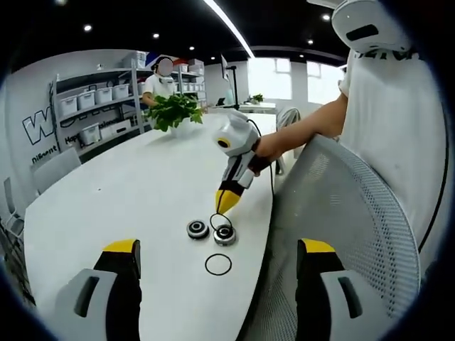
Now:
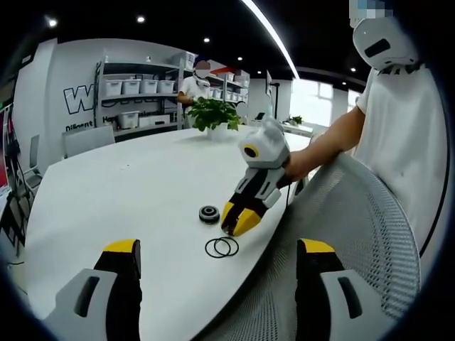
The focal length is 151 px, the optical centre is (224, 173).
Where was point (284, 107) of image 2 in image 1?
[243, 88]
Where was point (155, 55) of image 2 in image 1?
[105, 62]
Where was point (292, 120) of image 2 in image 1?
[253, 99]
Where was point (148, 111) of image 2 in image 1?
[107, 121]
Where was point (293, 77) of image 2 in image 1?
[248, 56]
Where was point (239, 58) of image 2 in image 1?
[191, 48]
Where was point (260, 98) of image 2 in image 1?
[218, 83]
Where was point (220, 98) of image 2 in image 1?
[177, 91]
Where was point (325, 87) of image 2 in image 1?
[282, 62]
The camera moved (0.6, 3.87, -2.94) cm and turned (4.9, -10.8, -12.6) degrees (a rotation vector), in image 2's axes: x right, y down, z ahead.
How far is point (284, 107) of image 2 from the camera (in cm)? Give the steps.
Same point in image 1: (243, 88)
Lens distortion: too large to triangulate
Depth by eye: about 505.2 cm
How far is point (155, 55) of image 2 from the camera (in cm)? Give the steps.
Same point in image 1: (105, 62)
Lens distortion: too large to triangulate
Depth by eye: about 216.9 cm
